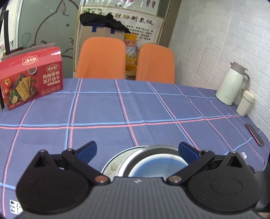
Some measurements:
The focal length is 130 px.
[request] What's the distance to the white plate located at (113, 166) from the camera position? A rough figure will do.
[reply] That's 19 cm.
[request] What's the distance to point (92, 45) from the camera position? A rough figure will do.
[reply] That's 77 cm.
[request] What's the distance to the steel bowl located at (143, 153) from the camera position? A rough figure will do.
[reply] That's 19 cm.
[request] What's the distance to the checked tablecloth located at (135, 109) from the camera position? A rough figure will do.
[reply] That's 38 cm.
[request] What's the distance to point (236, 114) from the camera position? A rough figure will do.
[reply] That's 54 cm.
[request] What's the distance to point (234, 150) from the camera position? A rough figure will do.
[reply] That's 32 cm.
